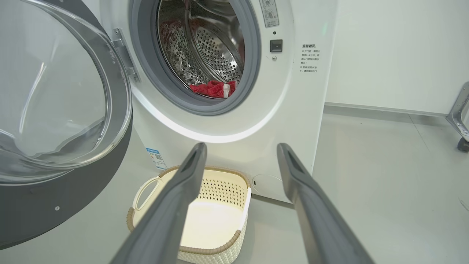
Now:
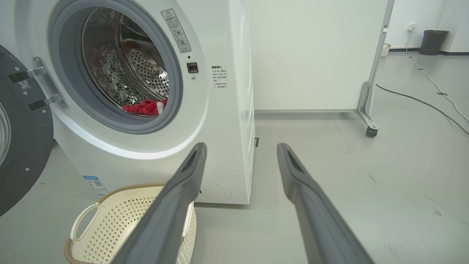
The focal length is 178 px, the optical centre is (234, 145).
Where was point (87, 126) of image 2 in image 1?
[155, 102]
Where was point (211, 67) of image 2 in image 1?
[302, 46]
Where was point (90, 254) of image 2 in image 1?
hidden
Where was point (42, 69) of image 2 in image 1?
[120, 41]
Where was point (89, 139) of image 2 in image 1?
[155, 115]
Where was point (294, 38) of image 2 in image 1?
[384, 20]
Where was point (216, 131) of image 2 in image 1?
[288, 122]
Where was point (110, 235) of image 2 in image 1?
hidden
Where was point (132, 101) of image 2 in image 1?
[195, 81]
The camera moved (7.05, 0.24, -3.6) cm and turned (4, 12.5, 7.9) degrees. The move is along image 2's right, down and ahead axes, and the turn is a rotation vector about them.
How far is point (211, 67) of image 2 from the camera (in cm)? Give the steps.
Match in image 1: (302, 46)
Lens distortion: small
Without the rotation = (302, 46) rotated by (-4, -12.5, -7.9) degrees = (247, 61)
Parallax in x = 247 - 211 = 36 px
Pixels from centre = 247 - 234 = 13 px
Depth = (focal length · move right - pixels from centre · move ahead) / parallax = (178 · 7.05 - 13 · (-3.6)) / 36 = (1254.9 - (-46.8)) / 36 = 1301.7 / 36 = 36.2 cm
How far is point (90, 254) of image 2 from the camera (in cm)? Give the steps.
Match in image 1: hidden, so can't triangulate
Depth by eye ≈ 44.2 cm
